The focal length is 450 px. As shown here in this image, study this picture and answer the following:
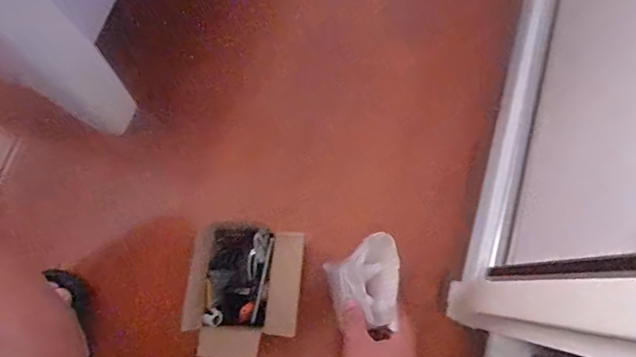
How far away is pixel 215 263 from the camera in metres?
0.57

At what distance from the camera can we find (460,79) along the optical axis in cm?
93.2

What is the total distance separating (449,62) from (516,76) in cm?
29.5

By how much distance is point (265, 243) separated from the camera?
22.65 inches

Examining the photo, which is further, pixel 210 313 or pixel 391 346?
pixel 391 346

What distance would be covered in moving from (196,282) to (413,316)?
1.091 feet

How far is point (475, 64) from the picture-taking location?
0.96 meters

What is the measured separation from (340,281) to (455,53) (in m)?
0.62

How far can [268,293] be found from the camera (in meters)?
0.57

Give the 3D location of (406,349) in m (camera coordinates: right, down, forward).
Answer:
(0.133, 0.257, 0.675)

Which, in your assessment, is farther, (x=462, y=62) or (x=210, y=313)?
(x=462, y=62)

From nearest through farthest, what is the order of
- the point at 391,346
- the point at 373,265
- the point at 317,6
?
1. the point at 373,265
2. the point at 391,346
3. the point at 317,6

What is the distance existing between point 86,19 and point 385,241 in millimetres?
503

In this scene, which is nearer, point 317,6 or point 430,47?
point 317,6

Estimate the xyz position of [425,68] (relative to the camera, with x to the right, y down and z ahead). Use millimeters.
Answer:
(223, -229, 934)

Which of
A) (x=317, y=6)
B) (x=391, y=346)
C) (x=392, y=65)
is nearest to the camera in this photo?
(x=391, y=346)

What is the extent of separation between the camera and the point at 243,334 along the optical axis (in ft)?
1.82

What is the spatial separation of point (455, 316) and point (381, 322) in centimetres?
17.3

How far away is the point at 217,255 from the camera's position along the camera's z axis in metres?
0.58

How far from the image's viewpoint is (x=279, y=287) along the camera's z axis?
0.57 m

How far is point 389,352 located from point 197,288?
310 mm

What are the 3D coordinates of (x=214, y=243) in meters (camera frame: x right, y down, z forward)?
(-0.134, 0.084, 0.582)

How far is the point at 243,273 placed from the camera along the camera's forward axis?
57.4 centimetres
